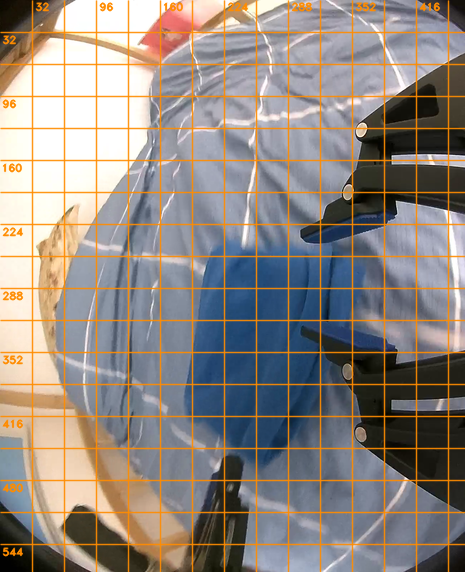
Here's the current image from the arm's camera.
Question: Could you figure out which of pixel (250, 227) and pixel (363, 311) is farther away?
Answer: pixel (250, 227)

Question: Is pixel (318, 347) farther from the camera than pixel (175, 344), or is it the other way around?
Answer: pixel (175, 344)

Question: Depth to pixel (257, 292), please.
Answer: roughly 21.2 cm

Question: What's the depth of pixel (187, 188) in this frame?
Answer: roughly 40.6 cm

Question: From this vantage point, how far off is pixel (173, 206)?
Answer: roughly 46.3 cm

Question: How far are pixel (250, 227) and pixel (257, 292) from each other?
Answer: roughly 13.1 cm

